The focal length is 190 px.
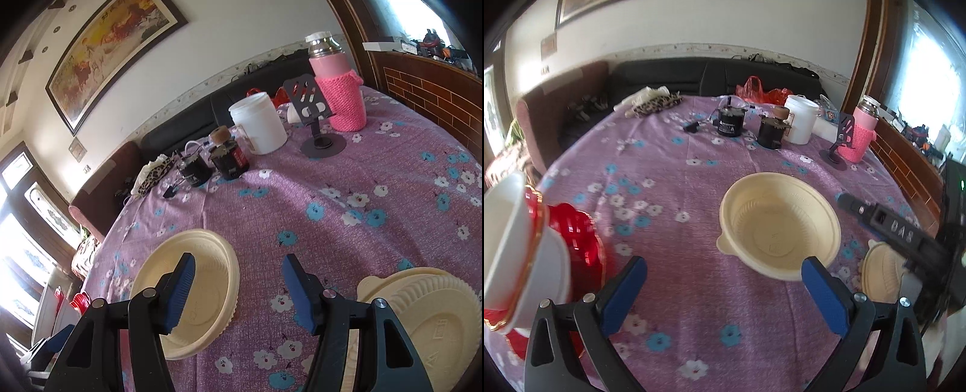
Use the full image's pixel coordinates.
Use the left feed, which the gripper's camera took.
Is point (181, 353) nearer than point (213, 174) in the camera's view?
Yes

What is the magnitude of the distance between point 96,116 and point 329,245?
93.90 inches

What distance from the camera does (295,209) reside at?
0.724ft

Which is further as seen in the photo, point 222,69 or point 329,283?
point 222,69

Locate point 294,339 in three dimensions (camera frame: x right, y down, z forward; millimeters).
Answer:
(48, 111, 122)

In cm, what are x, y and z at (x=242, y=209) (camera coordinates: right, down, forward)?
(0.7, 0.2, 26.6)

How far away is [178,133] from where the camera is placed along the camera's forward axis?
55.53 inches

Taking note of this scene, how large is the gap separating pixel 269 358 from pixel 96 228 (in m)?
1.489

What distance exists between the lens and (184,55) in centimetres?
113.1

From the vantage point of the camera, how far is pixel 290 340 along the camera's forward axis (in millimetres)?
124

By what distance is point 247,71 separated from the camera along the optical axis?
3.926 feet

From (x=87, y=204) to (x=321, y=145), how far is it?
1.492 metres

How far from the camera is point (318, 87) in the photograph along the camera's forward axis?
229 millimetres

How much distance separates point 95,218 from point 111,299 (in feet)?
3.925

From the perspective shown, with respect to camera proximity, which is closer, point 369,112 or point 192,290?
point 192,290

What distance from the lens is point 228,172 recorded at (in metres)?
0.332

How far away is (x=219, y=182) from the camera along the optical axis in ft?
1.180
